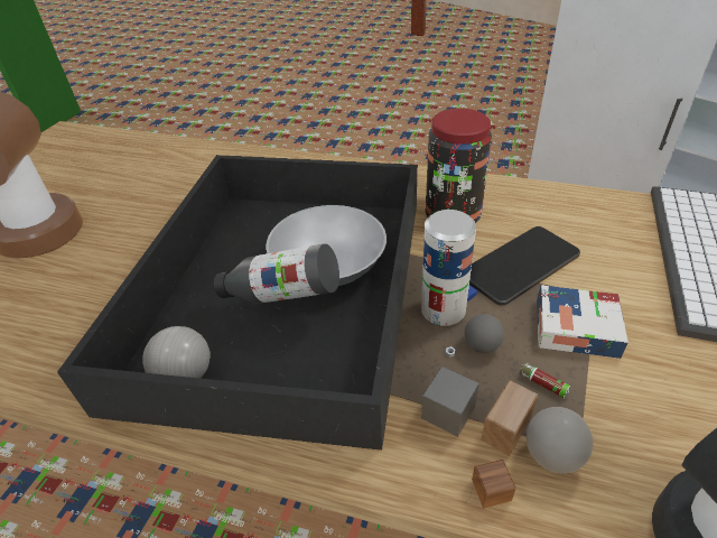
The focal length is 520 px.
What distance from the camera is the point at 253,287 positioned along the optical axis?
56.9 cm

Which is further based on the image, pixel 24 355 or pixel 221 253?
pixel 221 253

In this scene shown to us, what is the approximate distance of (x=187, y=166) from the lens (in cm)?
90.9

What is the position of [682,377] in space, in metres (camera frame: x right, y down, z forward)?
(0.342, 0.114, 0.532)

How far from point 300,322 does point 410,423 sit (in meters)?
0.183

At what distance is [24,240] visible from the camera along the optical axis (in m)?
0.718

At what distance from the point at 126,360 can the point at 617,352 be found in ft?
1.755

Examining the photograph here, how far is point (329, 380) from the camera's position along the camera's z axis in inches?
21.71

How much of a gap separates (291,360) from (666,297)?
17.97 inches

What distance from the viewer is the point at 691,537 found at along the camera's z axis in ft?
1.260

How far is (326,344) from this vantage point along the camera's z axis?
0.589 meters

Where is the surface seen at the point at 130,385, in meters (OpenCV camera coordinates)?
(-0.208, 0.106, 0.483)

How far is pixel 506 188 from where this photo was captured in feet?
2.662

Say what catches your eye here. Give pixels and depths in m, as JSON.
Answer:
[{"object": "cube", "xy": [449, 400], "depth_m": 0.480}, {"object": "ball", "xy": [559, 439], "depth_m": 0.431}, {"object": "block", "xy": [509, 417], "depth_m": 0.463}, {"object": "bowl", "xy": [335, 230], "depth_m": 0.718}]

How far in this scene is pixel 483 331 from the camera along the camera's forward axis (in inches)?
21.36

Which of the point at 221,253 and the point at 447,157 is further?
the point at 221,253

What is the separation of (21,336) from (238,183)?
1.130 ft

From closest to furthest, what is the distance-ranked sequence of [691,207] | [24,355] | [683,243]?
[24,355], [683,243], [691,207]
